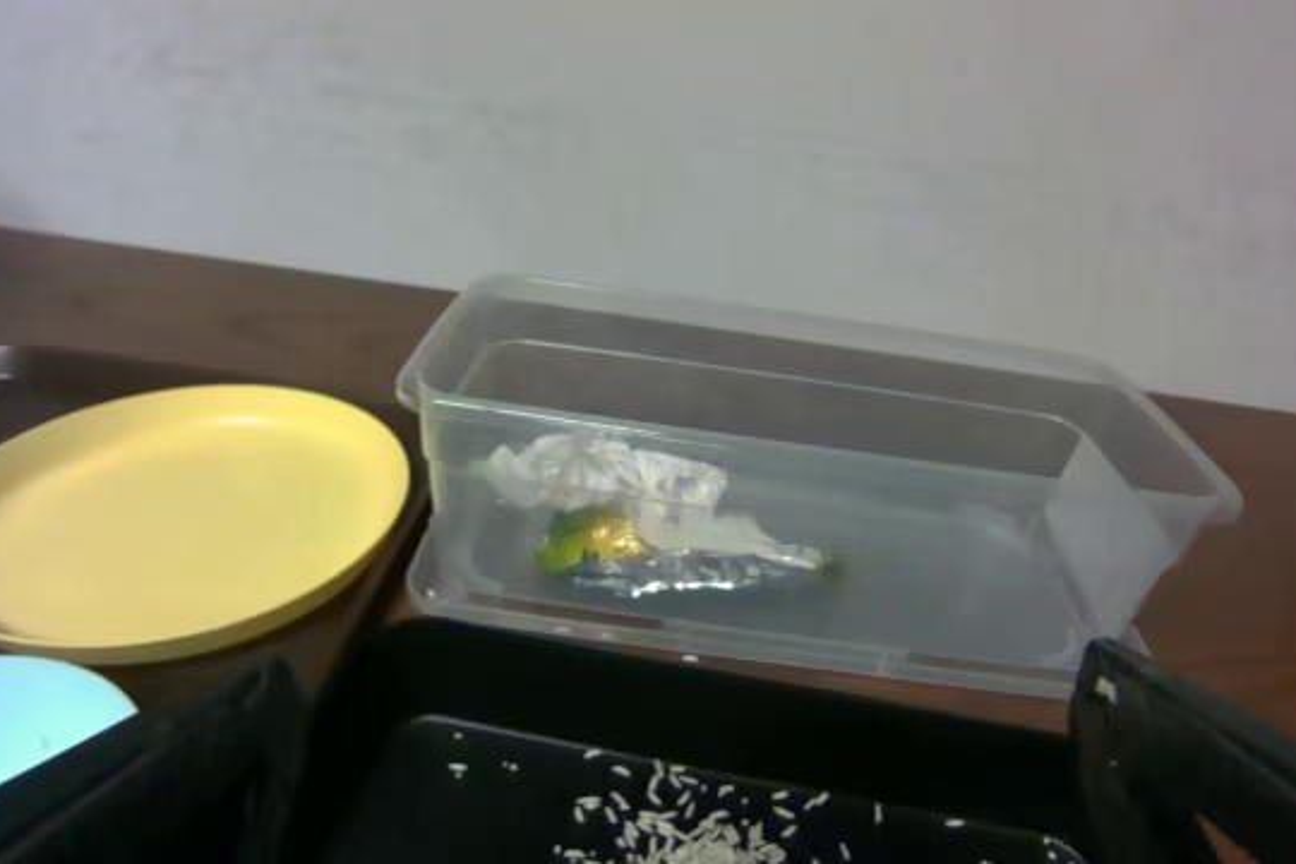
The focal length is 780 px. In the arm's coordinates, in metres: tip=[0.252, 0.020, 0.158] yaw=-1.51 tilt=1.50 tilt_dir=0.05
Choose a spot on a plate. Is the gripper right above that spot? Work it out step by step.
Plate: pixel (164, 524)
Going straight down, the gripper lands: below the image
Error right in the image ≈ -0.214 m
Error up in the image ≈ 0.213 m
Image right, in the arm's axes = (cos(yaw), sin(yaw)) = (cos(-1.51), sin(-1.51)) = (0.061, -0.998)
Image up, in the arm's axes = (-sin(yaw), cos(yaw)) = (0.998, 0.061)
Move = error right * image right + error up * image up = -0.214 * (0.061, -0.998) + 0.213 * (0.998, 0.061) = (0.200, 0.227) m
Goal = tip + move = (0.252, 0.020) + (0.200, 0.227) = (0.452, 0.247) m
Distance to move = sqrt(0.200^2 + 0.227^2) = 0.303 m
Lined up (within 0.02 m)? 0.303 >= 0.02, so no
